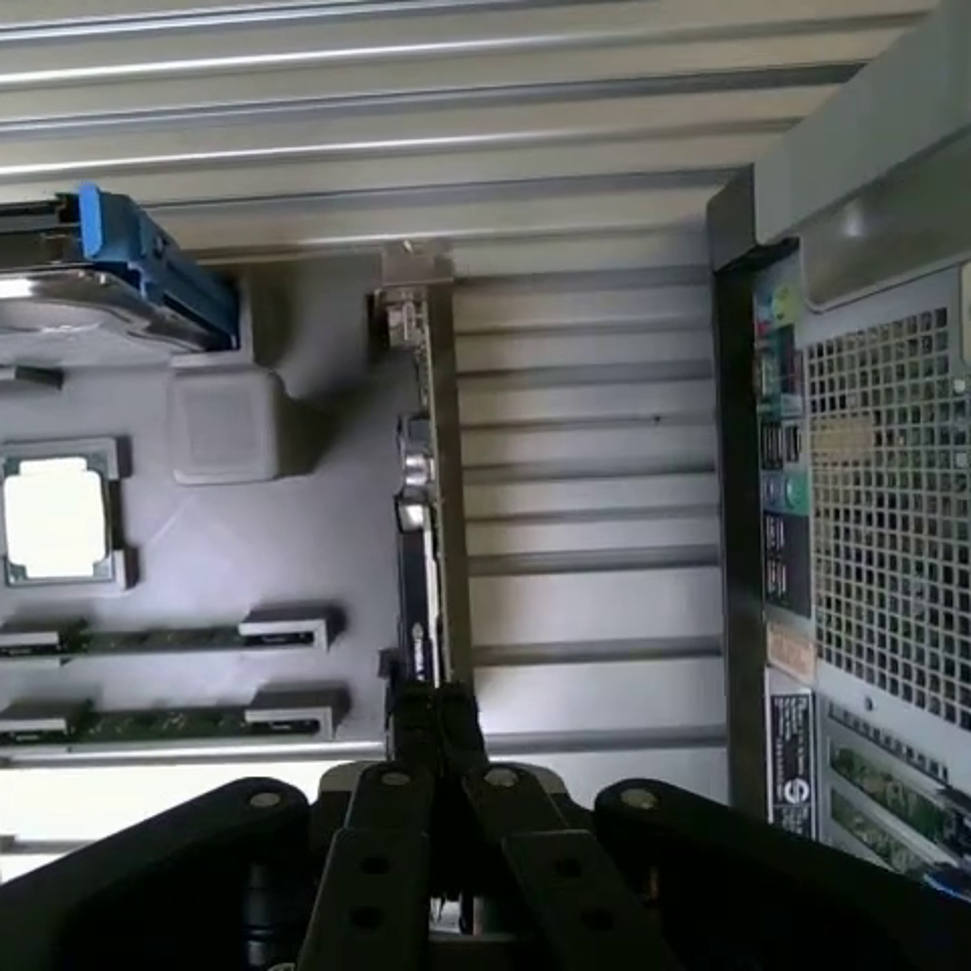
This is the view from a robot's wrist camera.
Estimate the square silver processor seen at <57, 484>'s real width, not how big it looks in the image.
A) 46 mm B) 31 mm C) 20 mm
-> A)
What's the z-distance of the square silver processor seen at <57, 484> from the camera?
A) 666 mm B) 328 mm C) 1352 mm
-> B)
